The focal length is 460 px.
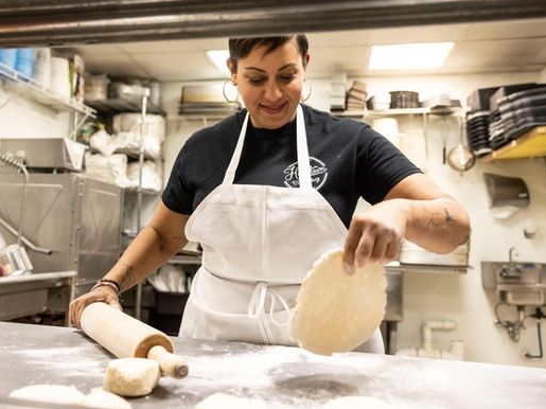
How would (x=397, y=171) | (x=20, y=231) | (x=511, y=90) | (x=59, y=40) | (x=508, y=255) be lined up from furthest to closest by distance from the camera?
(x=508, y=255) > (x=511, y=90) > (x=20, y=231) > (x=397, y=171) > (x=59, y=40)

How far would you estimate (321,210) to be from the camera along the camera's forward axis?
4.28 ft

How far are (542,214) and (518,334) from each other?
106 cm

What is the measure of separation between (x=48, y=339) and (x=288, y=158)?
0.83 m

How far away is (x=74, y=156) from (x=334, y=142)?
245 centimetres

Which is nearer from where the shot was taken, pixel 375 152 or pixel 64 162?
pixel 375 152

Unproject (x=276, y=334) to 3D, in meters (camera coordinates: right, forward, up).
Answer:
(0.01, 1.19, -0.34)

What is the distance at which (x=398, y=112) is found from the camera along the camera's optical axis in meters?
4.12

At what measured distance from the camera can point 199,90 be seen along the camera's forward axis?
4.44 metres

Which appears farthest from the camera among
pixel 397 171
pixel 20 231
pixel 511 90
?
pixel 511 90

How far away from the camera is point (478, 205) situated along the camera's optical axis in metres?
4.23

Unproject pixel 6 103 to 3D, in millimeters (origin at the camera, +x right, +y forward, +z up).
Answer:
(-1898, 3105, 723)

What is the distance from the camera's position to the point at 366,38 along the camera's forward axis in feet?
11.7

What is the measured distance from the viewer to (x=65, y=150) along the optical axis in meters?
3.09

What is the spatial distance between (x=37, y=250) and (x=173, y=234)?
1761 millimetres

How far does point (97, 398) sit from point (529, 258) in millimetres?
4262

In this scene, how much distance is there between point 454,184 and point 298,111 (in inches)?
128

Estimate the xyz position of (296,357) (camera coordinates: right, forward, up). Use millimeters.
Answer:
(50, 1030, -343)

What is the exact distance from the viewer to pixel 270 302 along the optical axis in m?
1.25

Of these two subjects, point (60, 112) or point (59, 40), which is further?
point (60, 112)

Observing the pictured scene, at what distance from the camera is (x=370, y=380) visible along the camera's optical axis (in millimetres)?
898

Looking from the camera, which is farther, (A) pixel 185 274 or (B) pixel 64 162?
(A) pixel 185 274

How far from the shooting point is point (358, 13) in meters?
0.48
